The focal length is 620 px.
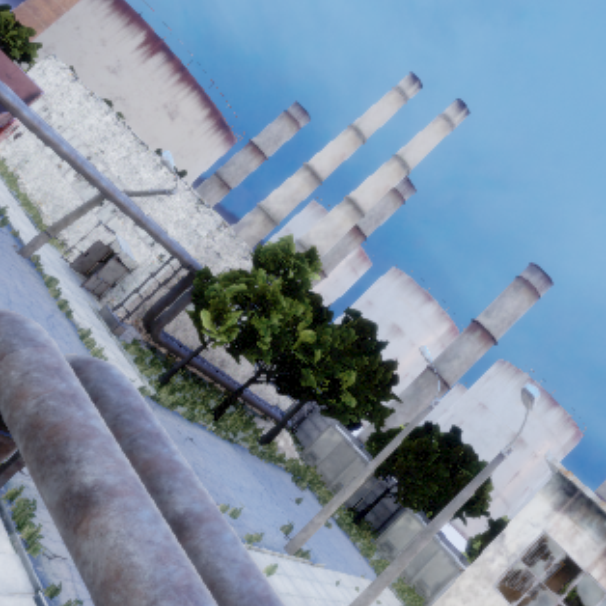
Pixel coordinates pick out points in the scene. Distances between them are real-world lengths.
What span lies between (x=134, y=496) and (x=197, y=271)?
28.3m

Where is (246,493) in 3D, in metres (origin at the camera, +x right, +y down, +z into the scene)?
(-2.32, 8.57, 28.39)

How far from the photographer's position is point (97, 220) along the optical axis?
4011 cm

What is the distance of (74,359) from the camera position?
21.7 ft

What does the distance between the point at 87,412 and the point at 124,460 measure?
52cm

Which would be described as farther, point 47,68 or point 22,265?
point 47,68

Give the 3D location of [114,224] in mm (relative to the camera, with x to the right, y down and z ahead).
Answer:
(-14451, -6163, 53408)

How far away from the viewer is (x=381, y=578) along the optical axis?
17521 mm

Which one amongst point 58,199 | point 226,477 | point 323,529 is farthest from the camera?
point 58,199

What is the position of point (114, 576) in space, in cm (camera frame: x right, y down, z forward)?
(-110, 167, 398)

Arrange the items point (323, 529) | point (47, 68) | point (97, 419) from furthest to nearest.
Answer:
point (47, 68) → point (323, 529) → point (97, 419)

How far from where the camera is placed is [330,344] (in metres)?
34.5

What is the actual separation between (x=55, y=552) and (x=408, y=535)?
3140 centimetres

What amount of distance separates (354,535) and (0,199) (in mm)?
27919

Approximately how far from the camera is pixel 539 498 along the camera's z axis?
2063cm

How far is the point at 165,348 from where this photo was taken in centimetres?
3590

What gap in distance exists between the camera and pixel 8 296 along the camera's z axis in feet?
83.5

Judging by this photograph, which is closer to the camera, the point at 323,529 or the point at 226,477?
the point at 226,477

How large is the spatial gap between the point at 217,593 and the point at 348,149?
61.0 m

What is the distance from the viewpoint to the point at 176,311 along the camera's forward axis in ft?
114

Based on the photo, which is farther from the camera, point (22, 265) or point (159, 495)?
point (22, 265)

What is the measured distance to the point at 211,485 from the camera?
25.5 metres

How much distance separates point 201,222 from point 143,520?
32.9 meters
